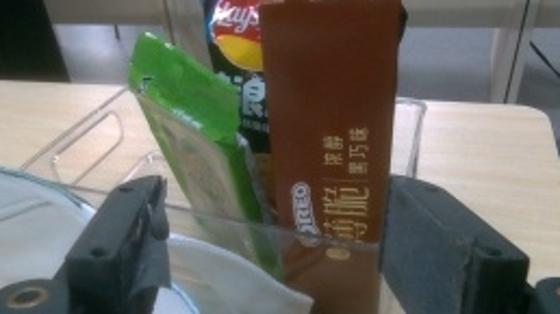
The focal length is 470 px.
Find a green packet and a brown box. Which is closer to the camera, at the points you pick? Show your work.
Green packet: pixel (187, 100), depth ≈ 24.3 cm
Brown box: pixel (331, 9), depth ≈ 17.3 cm
Comparison: 17.3 < 24.3
Closer: brown box
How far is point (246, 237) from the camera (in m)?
0.259
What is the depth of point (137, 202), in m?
0.089
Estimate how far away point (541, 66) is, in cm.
182.9
